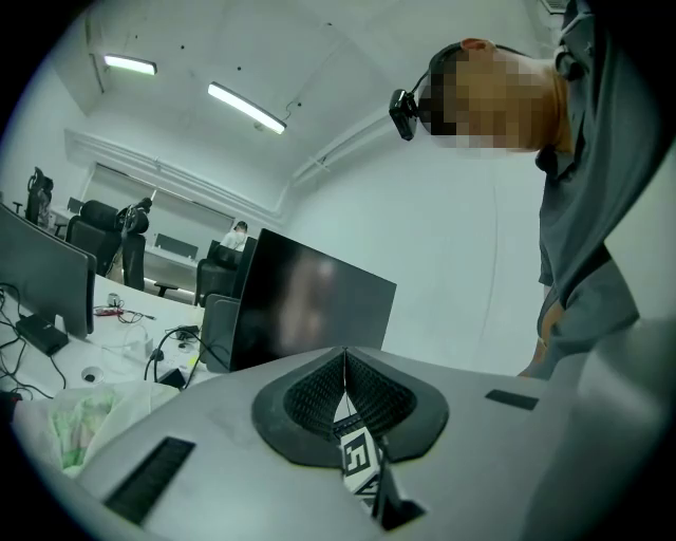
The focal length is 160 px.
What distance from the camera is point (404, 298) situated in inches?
41.36

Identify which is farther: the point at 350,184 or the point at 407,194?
the point at 350,184

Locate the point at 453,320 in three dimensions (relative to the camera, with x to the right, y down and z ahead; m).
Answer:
(0.655, 0.298, 0.794)

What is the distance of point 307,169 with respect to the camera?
91.96 inches

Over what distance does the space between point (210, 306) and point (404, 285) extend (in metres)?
1.074

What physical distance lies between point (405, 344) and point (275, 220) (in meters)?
2.748

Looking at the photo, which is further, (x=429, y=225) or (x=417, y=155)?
(x=417, y=155)

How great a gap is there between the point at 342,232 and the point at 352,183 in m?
0.685

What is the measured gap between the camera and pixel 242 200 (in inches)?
87.46

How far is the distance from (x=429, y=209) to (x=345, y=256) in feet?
2.769

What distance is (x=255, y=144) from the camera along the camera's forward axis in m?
2.042

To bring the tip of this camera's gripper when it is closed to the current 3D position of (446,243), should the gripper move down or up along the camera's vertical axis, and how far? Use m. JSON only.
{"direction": "up", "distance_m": 0.224}

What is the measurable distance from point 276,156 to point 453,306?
3.170 metres

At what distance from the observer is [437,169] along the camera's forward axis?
1.072 meters

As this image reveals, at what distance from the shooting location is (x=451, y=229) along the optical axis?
92.5cm

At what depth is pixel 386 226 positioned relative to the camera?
131.4 centimetres

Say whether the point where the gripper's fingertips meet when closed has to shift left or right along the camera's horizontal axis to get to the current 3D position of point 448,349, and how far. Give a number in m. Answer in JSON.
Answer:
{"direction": "right", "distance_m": 0.613}

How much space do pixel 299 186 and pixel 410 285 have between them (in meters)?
2.663

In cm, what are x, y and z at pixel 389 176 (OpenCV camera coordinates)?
(47.9, -92.1, 142.2)

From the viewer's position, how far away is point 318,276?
43.4cm

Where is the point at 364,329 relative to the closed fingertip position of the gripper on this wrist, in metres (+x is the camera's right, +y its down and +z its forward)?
(0.083, 0.175, 0.475)

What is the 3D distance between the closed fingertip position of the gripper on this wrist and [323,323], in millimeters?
369

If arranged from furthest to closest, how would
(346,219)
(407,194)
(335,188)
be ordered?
(335,188) → (346,219) → (407,194)

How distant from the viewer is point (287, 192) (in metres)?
2.646

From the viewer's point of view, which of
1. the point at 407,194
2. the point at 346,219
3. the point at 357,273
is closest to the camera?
the point at 357,273

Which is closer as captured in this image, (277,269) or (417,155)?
(277,269)

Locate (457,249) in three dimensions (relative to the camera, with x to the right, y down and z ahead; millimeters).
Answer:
(735, -124, 871)
